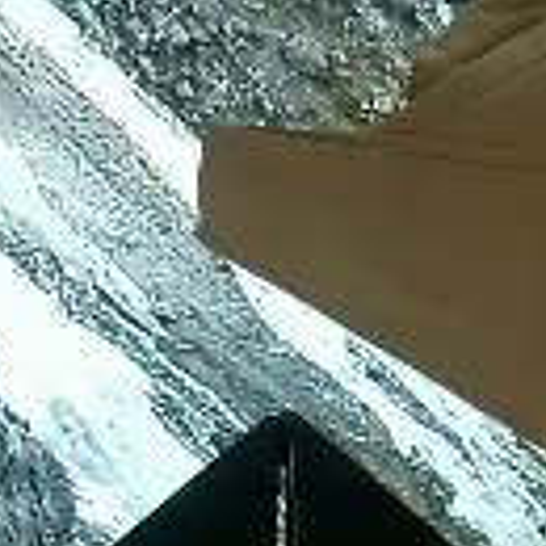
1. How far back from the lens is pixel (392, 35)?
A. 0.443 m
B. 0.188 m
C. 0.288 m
A.
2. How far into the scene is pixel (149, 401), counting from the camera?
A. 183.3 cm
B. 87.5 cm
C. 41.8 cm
C.
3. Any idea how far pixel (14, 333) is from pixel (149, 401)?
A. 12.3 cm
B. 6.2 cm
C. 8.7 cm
B.
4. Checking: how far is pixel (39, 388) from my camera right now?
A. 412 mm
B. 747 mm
A.
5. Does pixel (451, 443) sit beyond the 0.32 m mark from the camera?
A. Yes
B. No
A.
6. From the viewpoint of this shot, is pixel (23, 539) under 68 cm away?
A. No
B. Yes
B.
